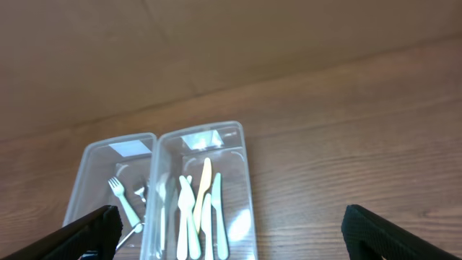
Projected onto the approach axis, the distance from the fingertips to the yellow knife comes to 36.1 cm.
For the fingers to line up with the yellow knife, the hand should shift 5.4 cm left.
